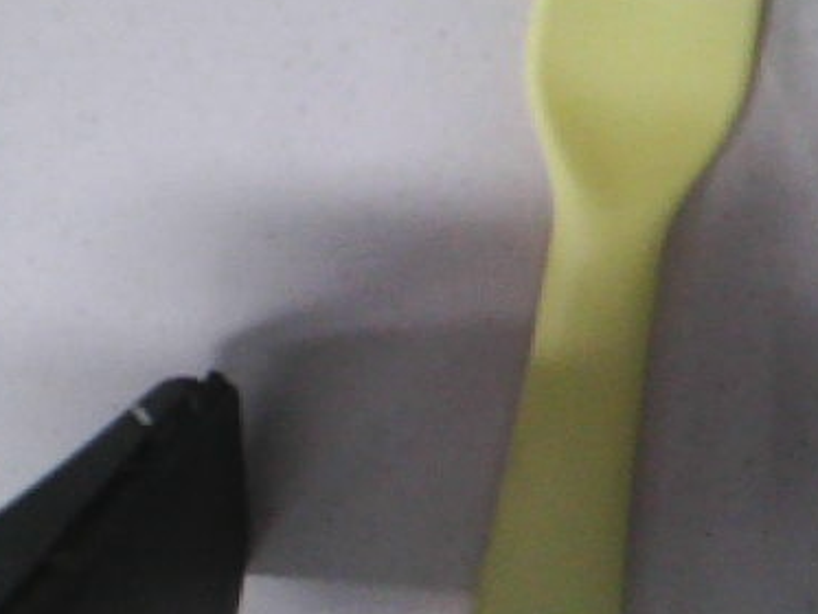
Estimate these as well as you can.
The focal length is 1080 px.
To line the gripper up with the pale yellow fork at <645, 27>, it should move 1.0 centimetres to the right and 4.2 centimetres up.
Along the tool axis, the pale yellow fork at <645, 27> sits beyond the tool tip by 1.8 centimetres.
